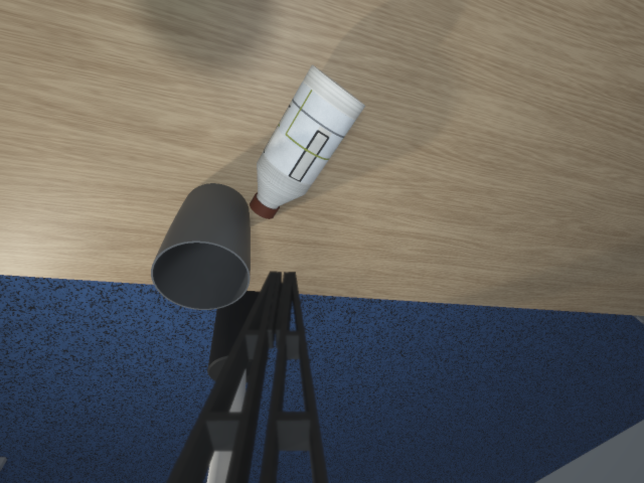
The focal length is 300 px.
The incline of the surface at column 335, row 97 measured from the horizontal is 11 deg.
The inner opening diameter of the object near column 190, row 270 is 79 millimeters.
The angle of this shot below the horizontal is 52 deg.
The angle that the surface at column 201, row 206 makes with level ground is 88 deg.
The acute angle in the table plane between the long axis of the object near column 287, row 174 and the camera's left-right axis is 56 deg.
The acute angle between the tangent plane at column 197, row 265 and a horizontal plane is 88 deg.
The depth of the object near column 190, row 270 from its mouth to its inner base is 112 millimeters.
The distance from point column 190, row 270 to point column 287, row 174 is 146 millimeters.
